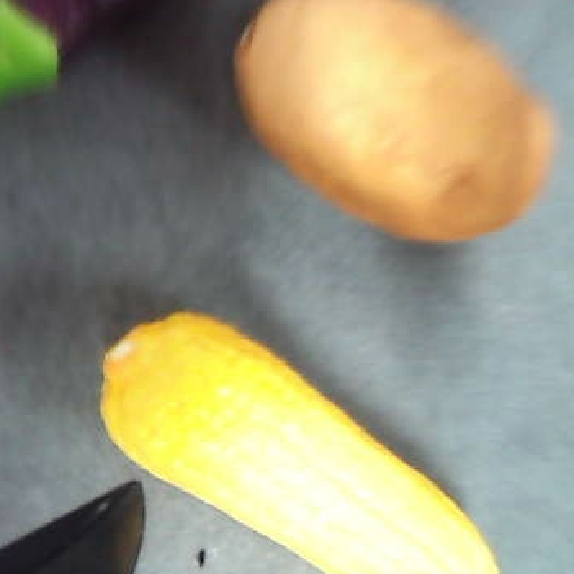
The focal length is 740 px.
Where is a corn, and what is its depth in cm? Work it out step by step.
Position in the image: (295, 466)
Edge pixels: (267, 537), (341, 410)
Size in the image = sqrt((341 - 267)**2 + (537 - 410)**2) = 147 px
Physical size ~ 3.8 cm
Distance = focal length * physical size / size in the image = 740 * 3.8 / 147 = 19.1 cm
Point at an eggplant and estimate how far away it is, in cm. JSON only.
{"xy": [23, 23], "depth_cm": 17.8}
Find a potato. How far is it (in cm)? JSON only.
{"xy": [394, 107], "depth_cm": 18.5}
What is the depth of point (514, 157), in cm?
20.5
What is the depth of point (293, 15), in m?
0.18
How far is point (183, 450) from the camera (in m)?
0.18
